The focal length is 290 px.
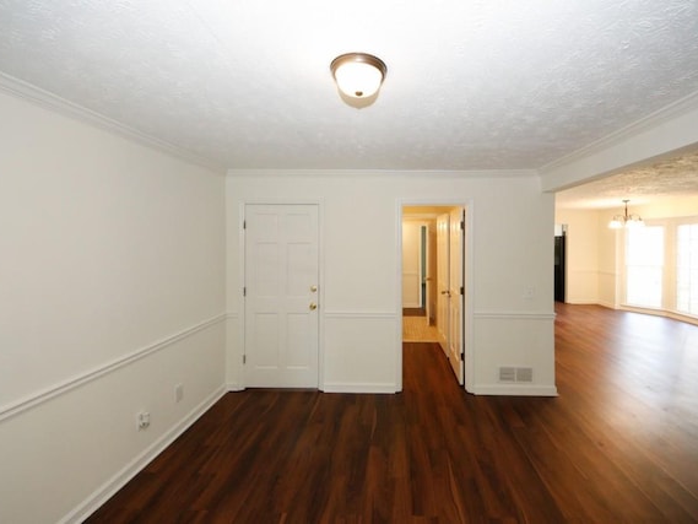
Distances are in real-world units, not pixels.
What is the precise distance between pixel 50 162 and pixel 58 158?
5 centimetres

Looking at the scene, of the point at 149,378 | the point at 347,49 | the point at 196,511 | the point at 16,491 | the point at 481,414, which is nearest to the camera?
the point at 347,49

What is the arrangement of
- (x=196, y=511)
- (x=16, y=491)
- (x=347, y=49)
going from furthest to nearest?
(x=196, y=511)
(x=16, y=491)
(x=347, y=49)

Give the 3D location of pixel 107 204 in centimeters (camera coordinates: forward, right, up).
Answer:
(195, -158, 38)

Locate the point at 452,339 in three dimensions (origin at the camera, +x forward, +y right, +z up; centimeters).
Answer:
(387, 138, -103)

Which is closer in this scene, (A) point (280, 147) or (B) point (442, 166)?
(A) point (280, 147)

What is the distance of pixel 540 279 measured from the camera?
10.4 ft

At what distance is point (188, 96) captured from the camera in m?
1.64

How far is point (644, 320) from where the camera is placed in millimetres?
6102

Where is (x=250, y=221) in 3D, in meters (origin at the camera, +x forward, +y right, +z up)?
(3.34, -1.11, 0.46)

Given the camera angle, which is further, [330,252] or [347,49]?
[330,252]

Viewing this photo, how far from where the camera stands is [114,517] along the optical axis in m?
1.79

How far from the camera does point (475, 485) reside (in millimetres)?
1971

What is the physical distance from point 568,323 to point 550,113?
19.0 ft

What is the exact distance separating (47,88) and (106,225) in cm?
76

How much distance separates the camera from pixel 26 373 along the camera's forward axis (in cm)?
152

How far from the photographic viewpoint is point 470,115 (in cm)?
180

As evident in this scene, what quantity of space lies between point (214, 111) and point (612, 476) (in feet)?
11.9

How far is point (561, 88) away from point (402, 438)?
2.66m

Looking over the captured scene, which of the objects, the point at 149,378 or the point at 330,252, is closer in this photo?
the point at 149,378

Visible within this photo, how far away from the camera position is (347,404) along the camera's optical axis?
120 inches

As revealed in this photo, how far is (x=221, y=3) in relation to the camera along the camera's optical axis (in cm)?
101

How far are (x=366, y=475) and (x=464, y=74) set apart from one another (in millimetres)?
2538
